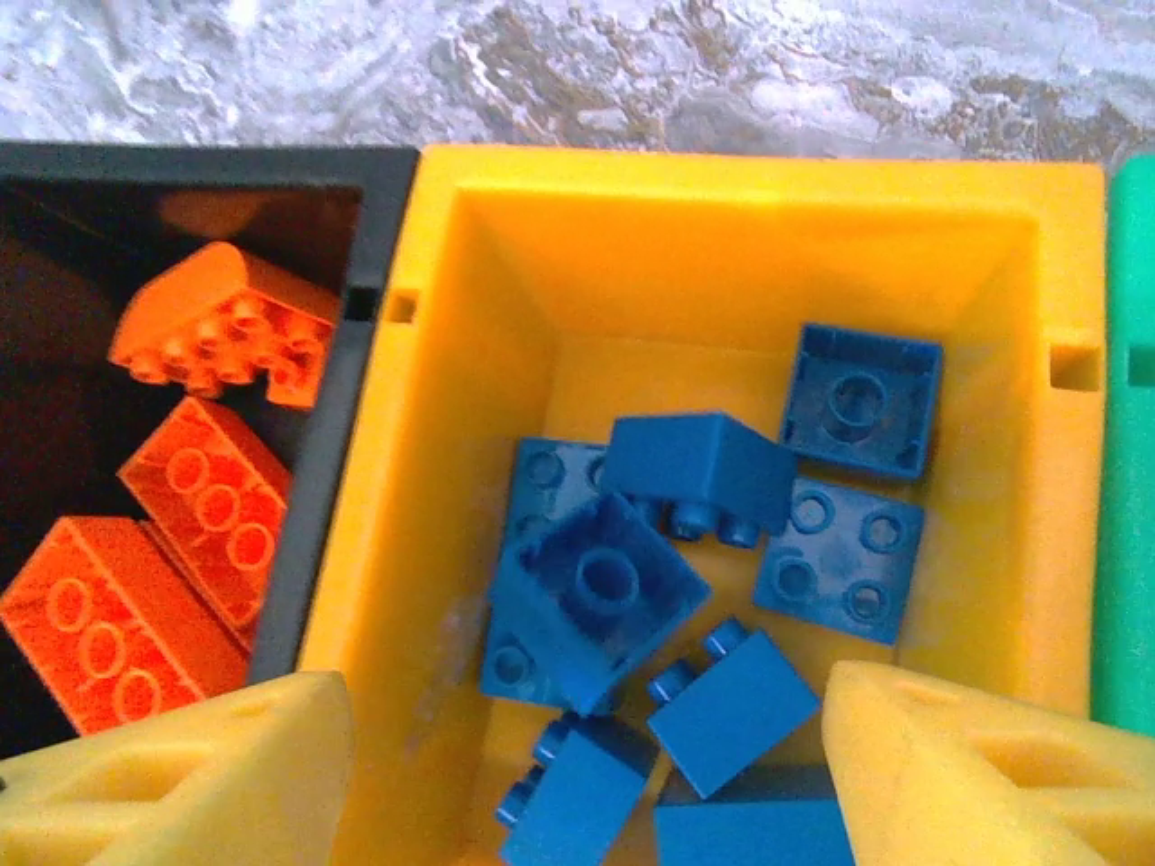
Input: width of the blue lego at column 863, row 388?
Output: 0.031 m.
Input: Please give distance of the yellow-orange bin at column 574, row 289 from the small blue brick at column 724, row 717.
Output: 0.099 m.
